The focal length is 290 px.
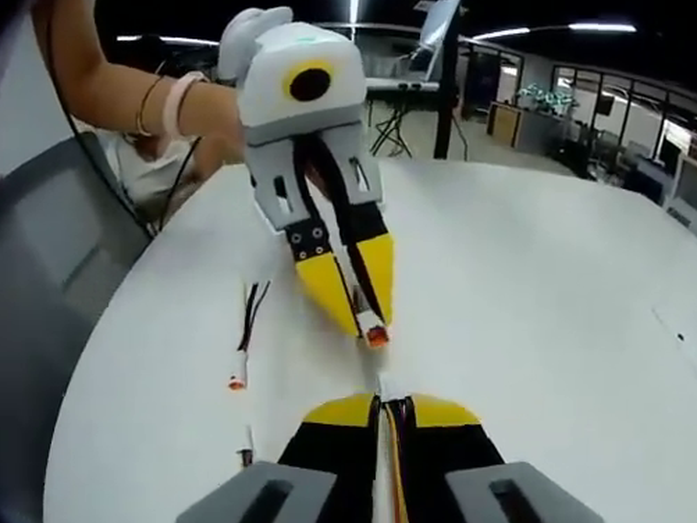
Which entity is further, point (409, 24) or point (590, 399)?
point (409, 24)

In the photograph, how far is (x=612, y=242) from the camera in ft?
0.99

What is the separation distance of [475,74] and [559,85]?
5.400 ft

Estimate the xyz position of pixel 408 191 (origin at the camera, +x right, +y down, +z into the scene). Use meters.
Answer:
(0.084, -0.101, 0.405)

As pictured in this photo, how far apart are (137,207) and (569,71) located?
6.08m

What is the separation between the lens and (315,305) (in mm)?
221

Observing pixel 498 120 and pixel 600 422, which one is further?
pixel 498 120

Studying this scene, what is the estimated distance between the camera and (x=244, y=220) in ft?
1.10

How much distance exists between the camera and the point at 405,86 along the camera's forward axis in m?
0.45

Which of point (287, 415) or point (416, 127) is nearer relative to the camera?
point (287, 415)

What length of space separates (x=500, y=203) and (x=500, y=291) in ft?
0.69

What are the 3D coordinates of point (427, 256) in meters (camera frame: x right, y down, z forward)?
(0.075, -0.005, 0.272)

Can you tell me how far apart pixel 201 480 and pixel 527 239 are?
0.38 meters

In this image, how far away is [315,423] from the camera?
81 mm

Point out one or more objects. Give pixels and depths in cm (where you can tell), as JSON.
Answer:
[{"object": "orange-tipped connector", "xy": [376, 335], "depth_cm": 15.3}, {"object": "spare cable", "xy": [244, 344]}]

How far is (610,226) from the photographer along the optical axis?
347 millimetres

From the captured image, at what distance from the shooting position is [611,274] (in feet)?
0.79

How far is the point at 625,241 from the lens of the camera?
307mm
